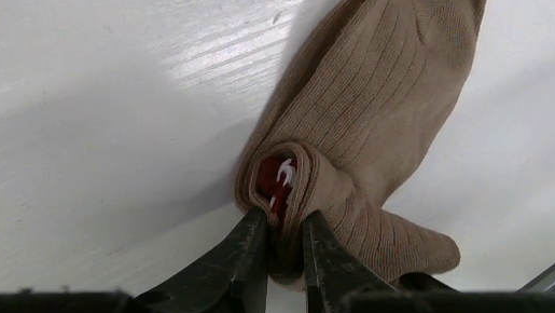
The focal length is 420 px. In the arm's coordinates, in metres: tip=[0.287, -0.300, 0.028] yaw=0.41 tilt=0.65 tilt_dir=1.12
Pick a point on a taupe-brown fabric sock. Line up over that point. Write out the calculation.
Taupe-brown fabric sock: at (360, 104)
Where the gripper would land: (263, 191)
Gap right in the image ≈ 0.034 m
Gap up in the image ≈ 0.033 m
Image right, in the arm's axes = (cos(yaw), sin(yaw)) = (cos(0.41), sin(0.41)) = (0.917, 0.399)
Image up, in the arm's axes = (-sin(yaw), cos(yaw)) = (-0.399, 0.917)
Move = gap right × image right + gap up × image up = 0.034 × (0.917, 0.399) + 0.033 × (-0.399, 0.917) = (0.018, 0.044) m
New position = tip + move = (0.287, -0.300) + (0.018, 0.044) = (0.305, -0.256) m
Distance to move = √(0.018² + 0.044²) = 0.048 m
Lined up before the move (within 0.02 m)? 0.048 ≥ 0.02, so no
